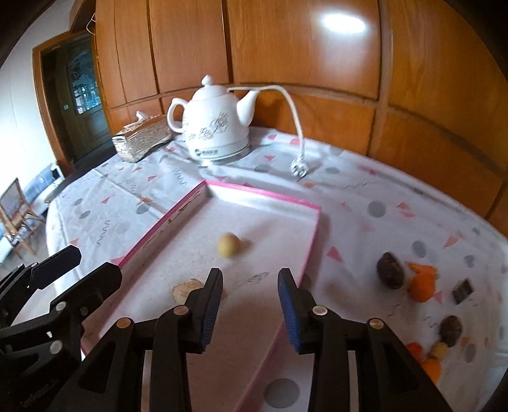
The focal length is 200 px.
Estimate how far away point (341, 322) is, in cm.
6.9
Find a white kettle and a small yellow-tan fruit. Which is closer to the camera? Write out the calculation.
White kettle: at (216, 122), depth ~ 34.8 cm
Small yellow-tan fruit: at (228, 245), depth ~ 22.1 cm
Comparison: 22.1 < 34.8
Closer to the camera: small yellow-tan fruit
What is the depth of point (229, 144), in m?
0.390
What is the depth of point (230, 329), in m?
0.165
